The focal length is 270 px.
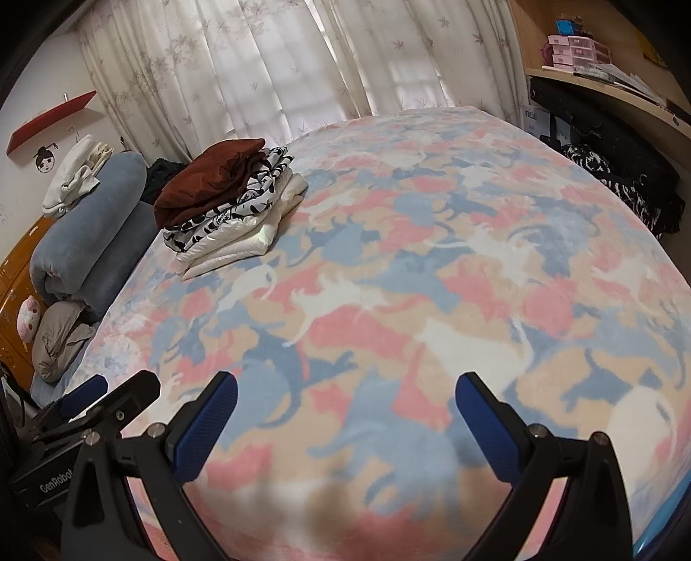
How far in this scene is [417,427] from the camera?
0.22 meters

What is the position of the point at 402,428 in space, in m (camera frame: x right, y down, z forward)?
(0.052, 0.121, 0.220)

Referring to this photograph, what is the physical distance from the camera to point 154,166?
3.618ft

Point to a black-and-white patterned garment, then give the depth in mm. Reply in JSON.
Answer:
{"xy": [233, 212], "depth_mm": 477}

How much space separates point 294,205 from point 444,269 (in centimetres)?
41.6

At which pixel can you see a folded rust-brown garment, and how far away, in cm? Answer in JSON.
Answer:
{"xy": [210, 177], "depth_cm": 43.6}

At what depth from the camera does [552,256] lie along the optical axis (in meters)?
0.30

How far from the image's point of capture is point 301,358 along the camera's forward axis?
30.9 centimetres

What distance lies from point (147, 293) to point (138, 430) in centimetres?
43.7

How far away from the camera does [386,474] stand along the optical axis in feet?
0.62

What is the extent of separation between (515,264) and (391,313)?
0.633ft

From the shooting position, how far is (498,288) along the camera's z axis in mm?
299

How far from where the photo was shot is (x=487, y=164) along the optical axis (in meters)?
0.52

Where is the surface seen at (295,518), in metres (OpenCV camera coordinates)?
(-0.045, 0.199, 0.172)

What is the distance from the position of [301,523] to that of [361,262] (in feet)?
1.16

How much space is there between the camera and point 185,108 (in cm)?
99.2

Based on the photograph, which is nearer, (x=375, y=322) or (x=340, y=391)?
(x=340, y=391)

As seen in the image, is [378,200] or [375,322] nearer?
[375,322]

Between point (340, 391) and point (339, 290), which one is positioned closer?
point (340, 391)
